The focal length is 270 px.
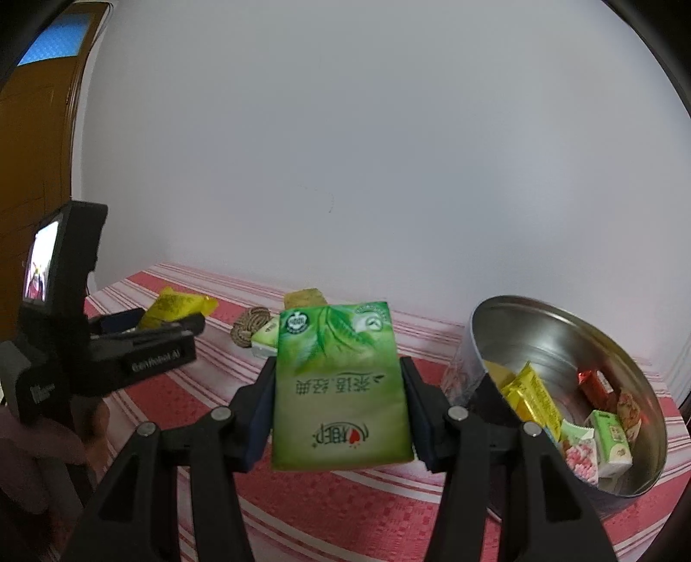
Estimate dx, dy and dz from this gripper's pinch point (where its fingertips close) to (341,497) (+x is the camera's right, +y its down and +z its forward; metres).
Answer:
(-0.001, 0.097, 0.015)

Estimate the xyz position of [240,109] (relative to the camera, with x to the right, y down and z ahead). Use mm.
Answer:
(-193, -368, 369)

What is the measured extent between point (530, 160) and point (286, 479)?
0.457 m

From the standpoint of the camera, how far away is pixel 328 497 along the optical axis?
14.4 centimetres

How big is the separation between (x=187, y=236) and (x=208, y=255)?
0.090m

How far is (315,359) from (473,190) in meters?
0.344

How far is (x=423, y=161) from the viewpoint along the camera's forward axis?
0.325 m

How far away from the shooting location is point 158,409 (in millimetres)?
193

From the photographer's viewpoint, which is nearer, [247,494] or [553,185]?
[247,494]

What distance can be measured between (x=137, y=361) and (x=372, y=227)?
35.9 centimetres

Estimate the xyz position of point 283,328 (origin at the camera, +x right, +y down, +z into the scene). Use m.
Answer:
(-0.025, 0.011, 0.110)

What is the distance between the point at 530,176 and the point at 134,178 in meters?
0.983

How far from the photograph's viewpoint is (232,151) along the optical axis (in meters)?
0.417

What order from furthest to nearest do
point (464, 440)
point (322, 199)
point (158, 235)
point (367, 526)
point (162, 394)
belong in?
point (158, 235)
point (322, 199)
point (162, 394)
point (367, 526)
point (464, 440)

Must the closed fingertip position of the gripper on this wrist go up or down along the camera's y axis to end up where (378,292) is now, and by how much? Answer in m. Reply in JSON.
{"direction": "up", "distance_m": 0.054}

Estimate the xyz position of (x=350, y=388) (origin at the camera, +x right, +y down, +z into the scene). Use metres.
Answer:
(0.003, 0.031, 0.092)

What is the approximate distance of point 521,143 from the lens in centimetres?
24.9

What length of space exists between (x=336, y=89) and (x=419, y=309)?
379mm

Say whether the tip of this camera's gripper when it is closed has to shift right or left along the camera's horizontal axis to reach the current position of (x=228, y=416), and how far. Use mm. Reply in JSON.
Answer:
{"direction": "left", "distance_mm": 37}

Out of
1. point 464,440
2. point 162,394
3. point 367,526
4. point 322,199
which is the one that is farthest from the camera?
point 322,199

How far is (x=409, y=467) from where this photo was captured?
16.7 centimetres

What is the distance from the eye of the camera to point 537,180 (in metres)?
0.263

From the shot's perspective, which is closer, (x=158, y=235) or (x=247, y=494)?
(x=247, y=494)

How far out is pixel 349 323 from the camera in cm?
10.9

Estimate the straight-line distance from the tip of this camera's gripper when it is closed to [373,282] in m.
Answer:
0.308

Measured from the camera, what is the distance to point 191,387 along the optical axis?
22.8 centimetres

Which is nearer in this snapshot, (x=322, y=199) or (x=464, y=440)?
(x=464, y=440)
